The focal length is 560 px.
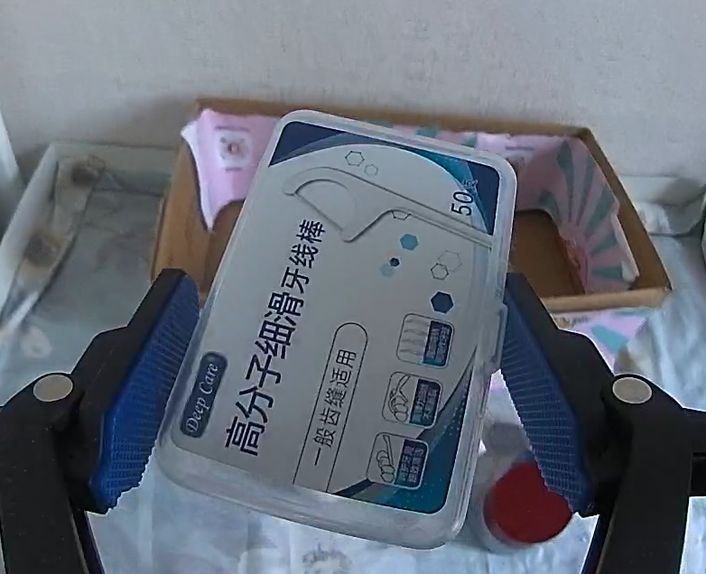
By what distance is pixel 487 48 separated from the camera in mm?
381

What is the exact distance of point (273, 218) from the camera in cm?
12.5

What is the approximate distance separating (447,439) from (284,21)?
0.33m

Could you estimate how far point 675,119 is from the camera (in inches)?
17.27

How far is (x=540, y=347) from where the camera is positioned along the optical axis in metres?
0.10

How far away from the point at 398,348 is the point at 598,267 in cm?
38.2

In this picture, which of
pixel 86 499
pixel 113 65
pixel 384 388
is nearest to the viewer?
pixel 86 499

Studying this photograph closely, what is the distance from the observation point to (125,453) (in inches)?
3.13

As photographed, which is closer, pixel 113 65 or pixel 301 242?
pixel 301 242

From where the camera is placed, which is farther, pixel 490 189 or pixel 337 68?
pixel 337 68

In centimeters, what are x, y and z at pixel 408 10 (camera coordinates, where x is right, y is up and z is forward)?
(4.1, 19.4, 35.7)

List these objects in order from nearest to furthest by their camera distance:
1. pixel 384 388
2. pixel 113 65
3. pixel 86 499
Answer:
pixel 86 499 < pixel 384 388 < pixel 113 65

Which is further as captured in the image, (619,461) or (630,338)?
(630,338)

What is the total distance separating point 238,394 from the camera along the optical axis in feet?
0.35

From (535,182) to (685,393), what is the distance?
235 mm

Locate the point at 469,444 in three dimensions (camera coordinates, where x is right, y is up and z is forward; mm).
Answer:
(23, -32, 108)

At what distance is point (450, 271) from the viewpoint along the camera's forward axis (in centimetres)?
12.3

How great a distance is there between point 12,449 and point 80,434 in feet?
0.04

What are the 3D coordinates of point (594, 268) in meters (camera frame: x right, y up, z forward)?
(0.205, 0.009, 0.443)

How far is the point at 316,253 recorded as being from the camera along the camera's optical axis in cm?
12.2

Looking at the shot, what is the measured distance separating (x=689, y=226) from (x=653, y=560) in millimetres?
552

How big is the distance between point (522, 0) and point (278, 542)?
15.98 inches

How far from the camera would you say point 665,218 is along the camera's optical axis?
513 mm
